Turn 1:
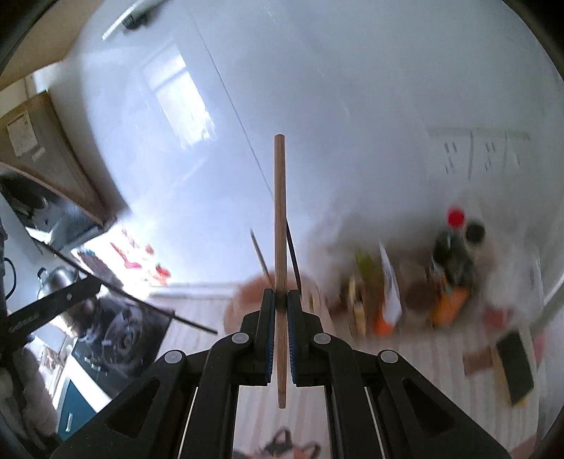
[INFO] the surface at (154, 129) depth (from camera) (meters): 0.338
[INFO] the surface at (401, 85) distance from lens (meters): 0.223
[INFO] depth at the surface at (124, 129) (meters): 0.339
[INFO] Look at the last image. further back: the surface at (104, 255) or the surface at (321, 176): surface at (104, 255)
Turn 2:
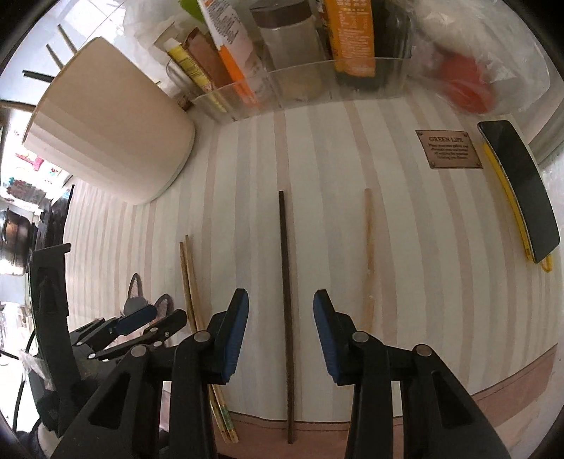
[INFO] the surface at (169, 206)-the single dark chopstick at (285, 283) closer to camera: single dark chopstick at (285, 283)
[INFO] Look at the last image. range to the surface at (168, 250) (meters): 0.247
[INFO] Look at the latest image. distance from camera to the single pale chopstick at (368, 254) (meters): 0.183
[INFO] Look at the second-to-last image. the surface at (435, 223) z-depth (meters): 0.351
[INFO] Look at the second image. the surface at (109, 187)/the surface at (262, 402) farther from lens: surface at (109, 187)
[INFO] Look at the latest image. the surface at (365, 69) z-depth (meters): 0.178
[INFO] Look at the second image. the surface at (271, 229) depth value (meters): 0.215
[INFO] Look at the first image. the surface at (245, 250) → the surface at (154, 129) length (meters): 0.341
